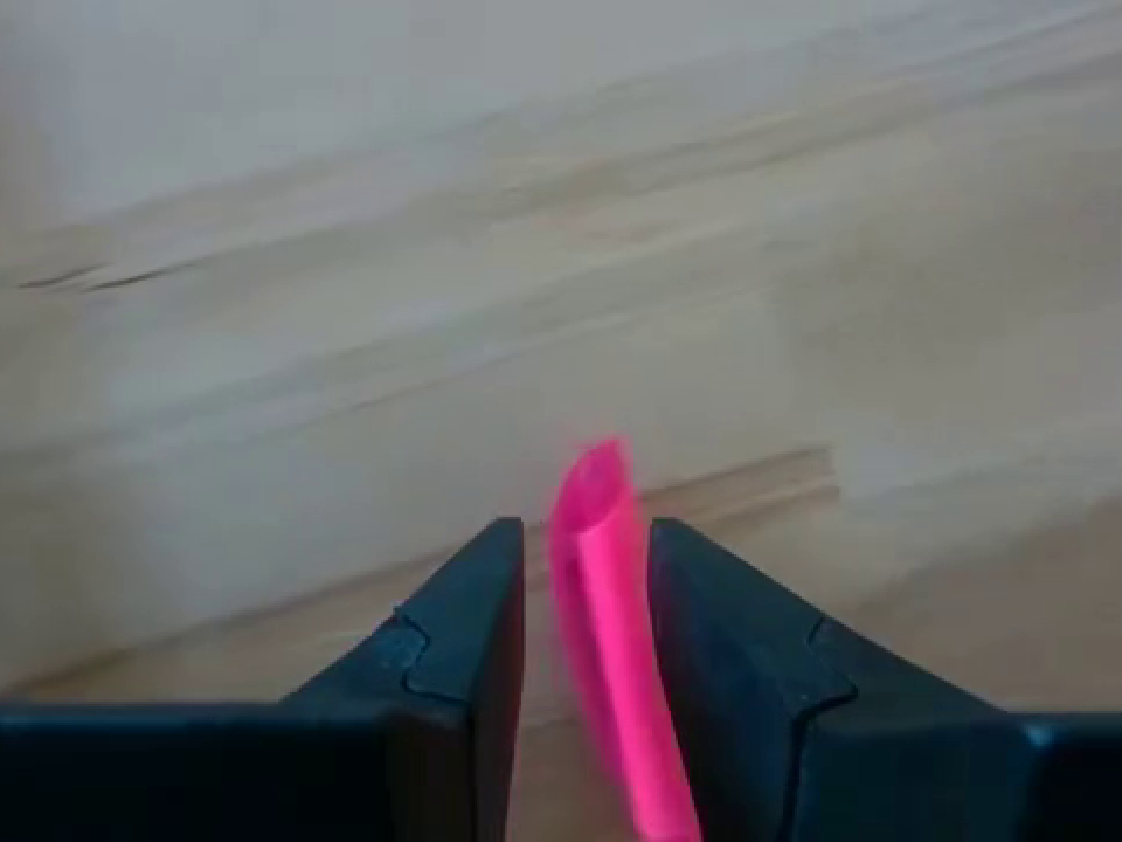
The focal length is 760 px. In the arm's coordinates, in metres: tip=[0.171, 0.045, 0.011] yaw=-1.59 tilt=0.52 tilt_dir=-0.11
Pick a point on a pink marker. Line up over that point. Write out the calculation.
Pink marker: at (597, 529)
Going straight down, the gripper lands at: (583, 560)
Offset right in the picture ≈ 0.002 m
Offset up in the picture ≈ 0.005 m
Picture right, in the arm's axes = (cos(yaw), sin(yaw)) = (cos(-1.59), sin(-1.59)) = (-0.019, -1.000)
Picture up, in the arm's axes = (-sin(yaw), cos(yaw)) = (1.000, -0.019)
Move = offset right × picture right + offset up × picture up = 0.002 × (-0.019, -1.000) + 0.005 × (1.000, -0.019) = (0.005, -0.002) m
New position = tip + move = (0.171, 0.045) + (0.005, -0.002) = (0.176, 0.043) m
Length of the move = √(0.005² + (-0.002)²) = 0.005 m
Lined up to begin with (within 0.02 m)? 0.005 < 0.02, so yes
